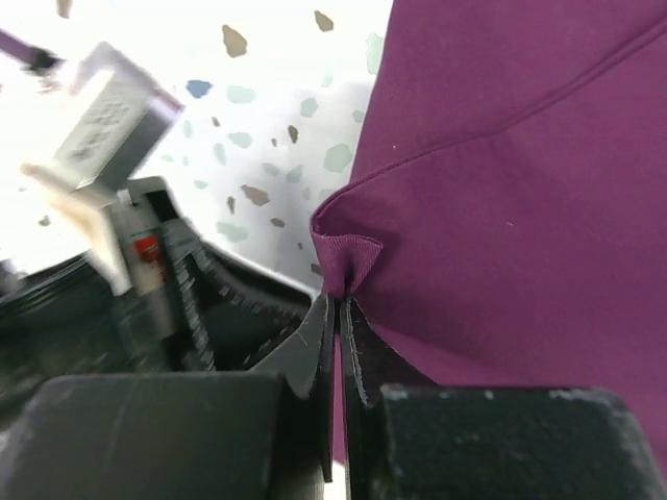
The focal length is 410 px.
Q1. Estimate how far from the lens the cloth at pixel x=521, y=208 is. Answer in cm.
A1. 17.5 cm

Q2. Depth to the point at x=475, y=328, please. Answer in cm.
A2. 19.6 cm

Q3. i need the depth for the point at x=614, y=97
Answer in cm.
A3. 15.1 cm

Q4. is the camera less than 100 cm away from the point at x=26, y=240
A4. yes

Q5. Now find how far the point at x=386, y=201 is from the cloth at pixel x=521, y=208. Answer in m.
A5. 0.058 m

